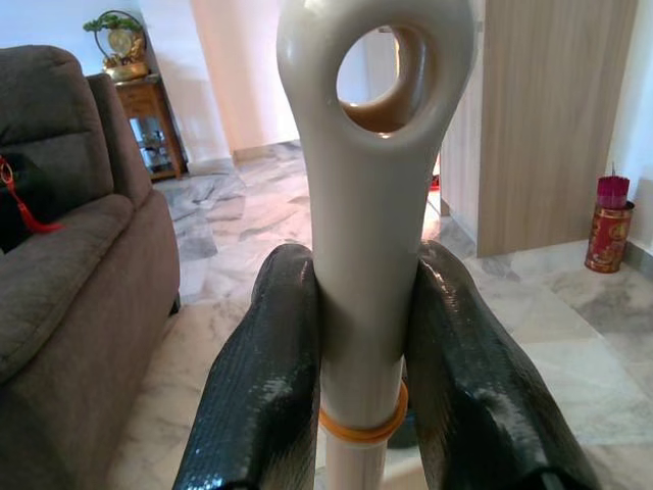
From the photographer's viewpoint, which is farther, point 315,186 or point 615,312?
point 615,312

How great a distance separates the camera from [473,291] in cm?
8.6

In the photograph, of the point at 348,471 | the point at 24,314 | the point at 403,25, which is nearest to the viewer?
the point at 403,25

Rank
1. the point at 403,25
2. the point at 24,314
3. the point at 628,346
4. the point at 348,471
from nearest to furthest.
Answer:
the point at 403,25
the point at 348,471
the point at 24,314
the point at 628,346

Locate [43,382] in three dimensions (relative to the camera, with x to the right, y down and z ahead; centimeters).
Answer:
(-57.1, 27.4, 82.7)

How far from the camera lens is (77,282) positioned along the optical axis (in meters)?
0.897

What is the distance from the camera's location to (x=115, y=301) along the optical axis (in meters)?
1.018

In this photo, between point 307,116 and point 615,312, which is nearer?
point 307,116

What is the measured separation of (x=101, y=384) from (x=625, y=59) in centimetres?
173.5

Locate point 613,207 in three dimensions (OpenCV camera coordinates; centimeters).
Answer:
(92.1, -12.0, 135.5)

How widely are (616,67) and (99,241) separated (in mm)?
1595

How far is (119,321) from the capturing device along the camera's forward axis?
3.372 ft

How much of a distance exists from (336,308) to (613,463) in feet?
3.561

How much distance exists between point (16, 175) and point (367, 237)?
1.240 m

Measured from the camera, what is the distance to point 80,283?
905mm

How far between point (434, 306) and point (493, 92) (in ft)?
4.748

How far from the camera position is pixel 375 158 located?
2.49 inches

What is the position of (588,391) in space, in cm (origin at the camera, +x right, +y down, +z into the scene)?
(63.7, 36.4, 103.0)

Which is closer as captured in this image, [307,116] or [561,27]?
[307,116]

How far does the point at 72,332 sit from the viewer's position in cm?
87.2

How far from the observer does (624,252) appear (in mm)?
1471

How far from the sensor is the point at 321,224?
76mm

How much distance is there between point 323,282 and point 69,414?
1.003m
